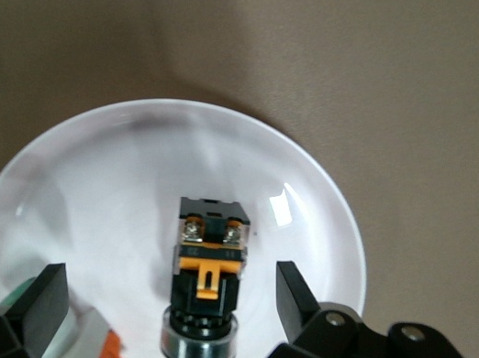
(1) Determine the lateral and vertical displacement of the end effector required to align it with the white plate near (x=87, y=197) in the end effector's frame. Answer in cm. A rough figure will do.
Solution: left 4 and up 3
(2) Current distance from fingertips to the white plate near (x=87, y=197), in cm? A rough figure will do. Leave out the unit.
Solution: 5
